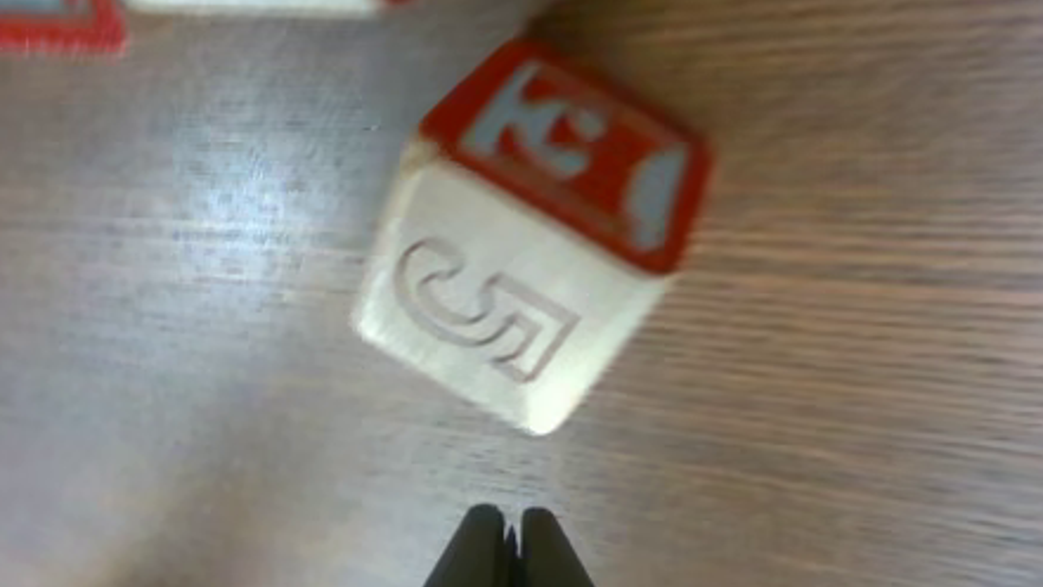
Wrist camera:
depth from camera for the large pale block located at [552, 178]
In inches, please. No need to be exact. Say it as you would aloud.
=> three inches
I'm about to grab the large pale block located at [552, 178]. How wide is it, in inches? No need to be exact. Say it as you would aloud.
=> one inch
